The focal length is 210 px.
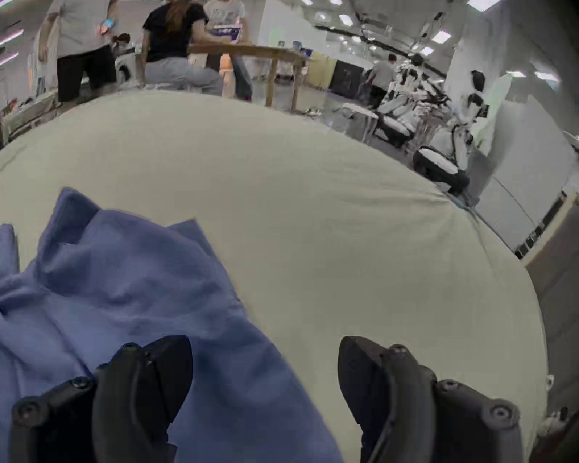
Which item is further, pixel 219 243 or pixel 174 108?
pixel 174 108

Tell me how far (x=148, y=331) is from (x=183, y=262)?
2.80 inches

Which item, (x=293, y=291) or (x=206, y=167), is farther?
(x=206, y=167)

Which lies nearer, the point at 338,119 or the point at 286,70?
the point at 338,119

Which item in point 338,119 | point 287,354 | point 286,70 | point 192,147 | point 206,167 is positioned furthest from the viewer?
point 286,70

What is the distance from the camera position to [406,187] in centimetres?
38.9

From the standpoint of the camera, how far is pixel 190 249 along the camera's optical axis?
0.16 m

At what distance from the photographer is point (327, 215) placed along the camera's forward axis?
0.784ft

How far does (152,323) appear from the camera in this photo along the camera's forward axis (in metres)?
0.14

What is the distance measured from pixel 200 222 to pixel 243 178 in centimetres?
9.3

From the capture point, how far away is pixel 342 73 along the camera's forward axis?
5.22m

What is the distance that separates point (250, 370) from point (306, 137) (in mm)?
439

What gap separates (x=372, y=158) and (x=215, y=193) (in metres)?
0.38

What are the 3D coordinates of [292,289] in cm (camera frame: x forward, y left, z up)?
(15.8, -0.2, -4.6)

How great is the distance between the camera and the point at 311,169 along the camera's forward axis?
0.32m

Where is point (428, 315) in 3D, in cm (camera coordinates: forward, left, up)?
(17.4, -14.9, -8.4)

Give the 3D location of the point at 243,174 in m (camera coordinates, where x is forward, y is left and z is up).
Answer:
(0.258, 0.059, 0.075)

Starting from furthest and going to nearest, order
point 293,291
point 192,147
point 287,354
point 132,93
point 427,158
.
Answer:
point 427,158
point 132,93
point 192,147
point 293,291
point 287,354

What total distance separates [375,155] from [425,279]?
14.40 inches

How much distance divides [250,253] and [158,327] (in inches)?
4.10

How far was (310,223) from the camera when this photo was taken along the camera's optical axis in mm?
220

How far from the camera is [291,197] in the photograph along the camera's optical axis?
247mm

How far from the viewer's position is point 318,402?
0.10 metres
